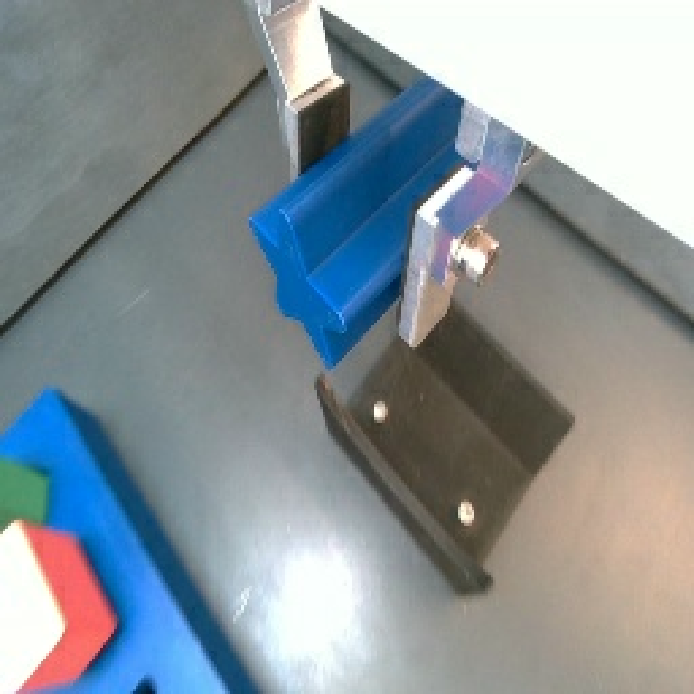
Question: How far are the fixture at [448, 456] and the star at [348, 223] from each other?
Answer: 0.190 meters

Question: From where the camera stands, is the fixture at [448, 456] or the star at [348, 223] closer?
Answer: The star

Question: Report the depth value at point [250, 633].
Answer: 0.272 meters

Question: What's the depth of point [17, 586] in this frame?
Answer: 0.195 meters

